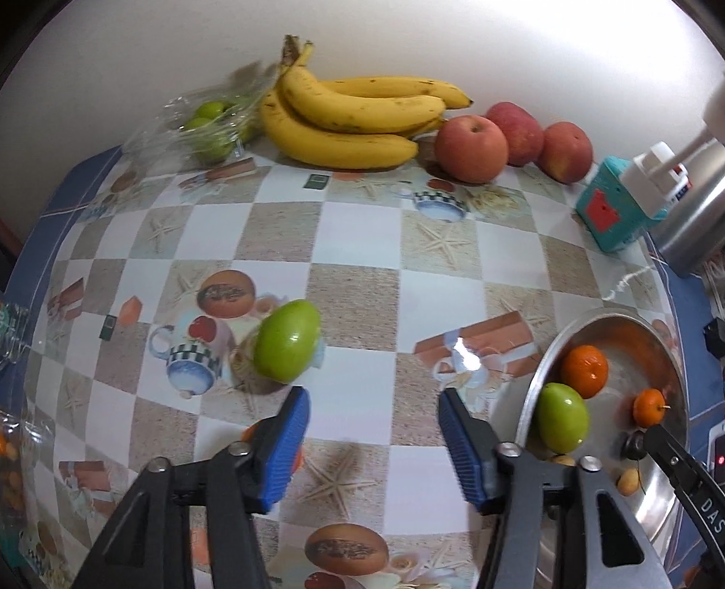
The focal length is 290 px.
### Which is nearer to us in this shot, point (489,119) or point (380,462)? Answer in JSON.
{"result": "point (380,462)"}

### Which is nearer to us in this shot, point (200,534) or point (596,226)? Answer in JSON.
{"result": "point (200,534)"}

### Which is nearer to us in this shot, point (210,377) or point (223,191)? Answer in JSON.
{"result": "point (210,377)"}

